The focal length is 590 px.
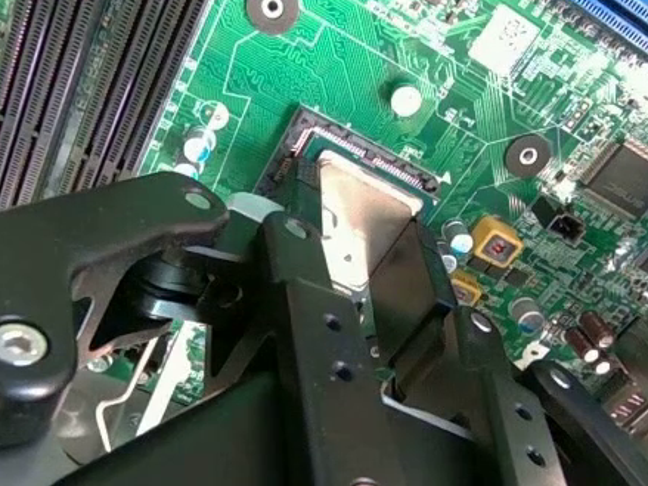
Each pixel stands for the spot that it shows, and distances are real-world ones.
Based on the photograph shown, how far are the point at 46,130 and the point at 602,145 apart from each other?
0.460 ft

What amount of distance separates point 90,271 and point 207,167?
0.244 feet

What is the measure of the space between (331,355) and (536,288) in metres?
0.112

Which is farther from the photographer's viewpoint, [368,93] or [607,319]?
[607,319]

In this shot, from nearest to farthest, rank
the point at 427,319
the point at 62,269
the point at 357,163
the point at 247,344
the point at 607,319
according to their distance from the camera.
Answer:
the point at 62,269, the point at 247,344, the point at 427,319, the point at 357,163, the point at 607,319

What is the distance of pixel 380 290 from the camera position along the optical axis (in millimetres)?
150

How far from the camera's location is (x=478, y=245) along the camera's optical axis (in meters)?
0.159

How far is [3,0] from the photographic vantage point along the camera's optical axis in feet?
0.429

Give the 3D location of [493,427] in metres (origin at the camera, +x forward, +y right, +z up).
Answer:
(0.089, 0.026, -0.029)

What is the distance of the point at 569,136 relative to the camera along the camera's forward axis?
15.1cm

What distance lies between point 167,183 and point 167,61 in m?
0.040

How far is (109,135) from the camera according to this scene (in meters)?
0.142

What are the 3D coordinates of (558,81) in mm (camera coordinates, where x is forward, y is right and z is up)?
(144, 58, 40)

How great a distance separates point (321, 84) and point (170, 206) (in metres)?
0.058

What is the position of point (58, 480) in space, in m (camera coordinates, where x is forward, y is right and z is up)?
(0.060, -0.028, -0.025)

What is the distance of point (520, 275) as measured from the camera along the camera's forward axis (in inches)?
6.79

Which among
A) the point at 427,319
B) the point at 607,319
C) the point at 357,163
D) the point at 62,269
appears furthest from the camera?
the point at 607,319

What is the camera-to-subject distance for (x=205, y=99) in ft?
0.472

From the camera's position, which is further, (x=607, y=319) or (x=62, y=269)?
(x=607, y=319)

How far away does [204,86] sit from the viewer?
0.142 metres

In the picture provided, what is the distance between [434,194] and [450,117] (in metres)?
0.020

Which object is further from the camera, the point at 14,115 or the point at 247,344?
the point at 14,115

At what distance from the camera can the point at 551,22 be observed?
0.137 metres
